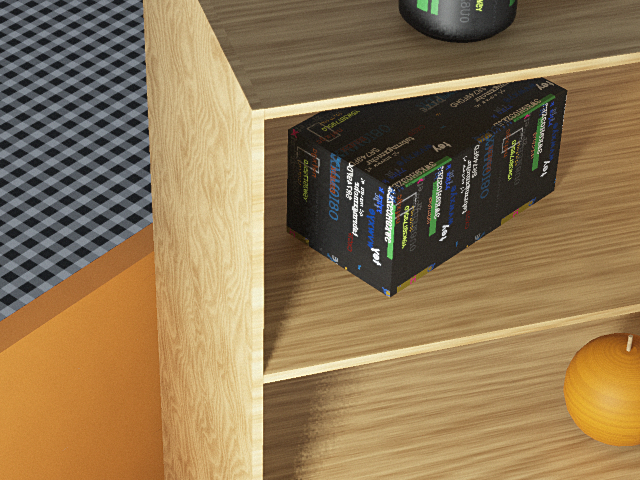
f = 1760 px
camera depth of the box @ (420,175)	84.1 centimeters
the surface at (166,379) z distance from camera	108.2 centimeters
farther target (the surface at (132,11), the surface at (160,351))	The surface at (132,11)
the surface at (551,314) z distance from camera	86.5 centimeters
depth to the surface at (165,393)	109.6 centimeters
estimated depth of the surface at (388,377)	104.7 centimeters
